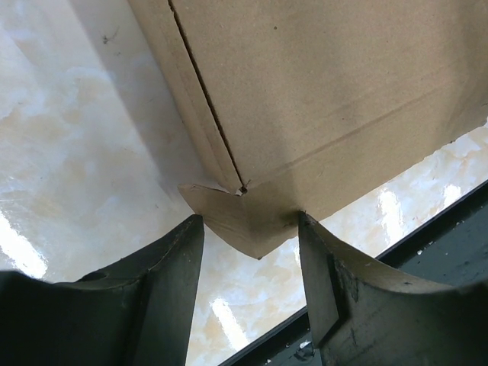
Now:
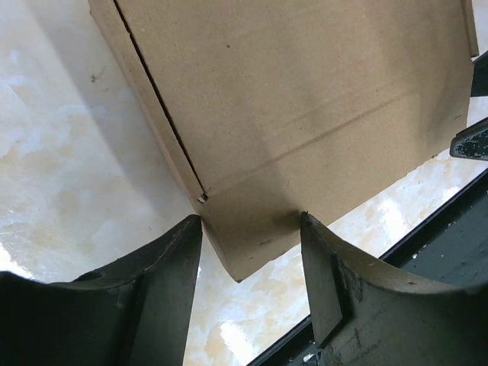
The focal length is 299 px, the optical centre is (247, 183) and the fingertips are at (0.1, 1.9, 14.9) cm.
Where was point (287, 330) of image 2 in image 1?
[286, 317]
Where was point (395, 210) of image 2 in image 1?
[406, 205]
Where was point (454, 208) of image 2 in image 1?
[464, 207]
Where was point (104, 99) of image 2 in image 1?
[115, 64]
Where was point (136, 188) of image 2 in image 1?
[143, 163]
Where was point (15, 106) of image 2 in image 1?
[19, 63]
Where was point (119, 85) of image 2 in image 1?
[133, 49]
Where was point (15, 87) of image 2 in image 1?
[19, 42]
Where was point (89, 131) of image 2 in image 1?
[98, 97]
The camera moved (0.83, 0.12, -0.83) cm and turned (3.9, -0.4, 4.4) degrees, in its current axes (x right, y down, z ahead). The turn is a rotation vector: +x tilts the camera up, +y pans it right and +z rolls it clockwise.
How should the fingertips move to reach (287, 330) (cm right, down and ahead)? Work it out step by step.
In image 1: (286, 317)
Lens distortion: small
Corrected for the turn = (286, 317) rotated by (-3.9, 0.4, -4.4) degrees = (301, 339)
Parallax in x = 301 - 287 = 14 px
Pixels from centre = 301 - 247 = 54 px
Depth = (focal length * move right - pixels from centre * move ahead) / parallax = (299 * 0.83 - 54 * (-0.83)) / 14 = (248.17 - (-44.82)) / 14 = 292.99 / 14 = 20.9 cm
Right of the camera = (x - centre x) * depth / focal length = (287 - 247) * 20.9 / 299 = 2.8 cm
Down from the camera = (y - centre y) * depth / focal length = (330 - 183) * 20.9 / 299 = 10.3 cm
Offset = (right, down, depth) - fingertips = (2.8, 10.3, 20.9) - (0.1, 1.9, 14.9) = (2.7, 8.4, 6.0) cm
Between the fingers? no
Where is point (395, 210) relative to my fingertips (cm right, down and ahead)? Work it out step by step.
In image 1: (406, 205)
Lens distortion: small
Corrected for the turn = (406, 205) rotated by (-3.9, 0.4, -4.4) degrees = (412, 213)
Parallax in x = 412 - 395 = 17 px
Pixels from centre = 412 - 247 = 165 px
Depth = (focal length * move right - pixels from centre * move ahead) / parallax = (299 * 0.83 - 165 * (-0.83)) / 17 = (248.17 - (-136.95)) / 17 = 385.12 / 17 = 22.7 cm
Right of the camera = (x - centre x) * depth / focal length = (395 - 247) * 22.7 / 299 = 11.2 cm
Down from the camera = (y - centre y) * depth / focal length = (210 - 183) * 22.7 / 299 = 2.0 cm
Offset = (right, down, depth) - fingertips = (11.2, 2.0, 22.7) - (0.1, 1.9, 14.9) = (11.1, 0.1, 7.8) cm
Between the fingers? no
